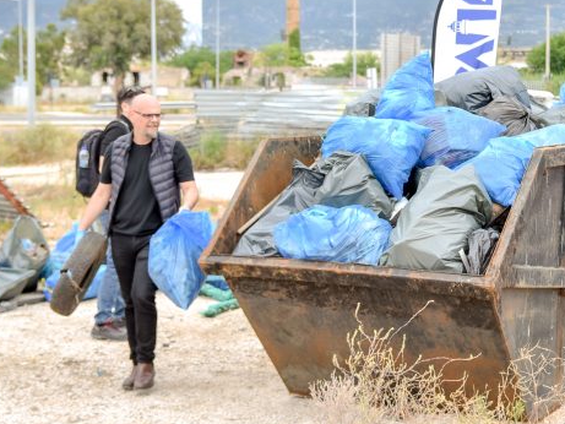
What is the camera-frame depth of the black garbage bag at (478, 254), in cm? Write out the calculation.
Edge pixels: (490, 226), (468, 274)
Physical size across the view ≈ 25.0 cm
Apparent size = √((490 - 468)² + (274 - 226)²) = 53 px
Focal length ≈ 1100 px
Depth = focal length × physical size / apparent size = 1100 × 25.0 / 53 = 518.9 cm
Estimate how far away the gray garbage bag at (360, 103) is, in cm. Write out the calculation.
Edge pixels: (344, 109), (376, 109)
Physical size across the view ≈ 19.9 cm
Apparent size = 376 - 344 = 32 px
Depth = focal length × physical size / apparent size = 1100 × 19.9 / 32 = 684.1 cm
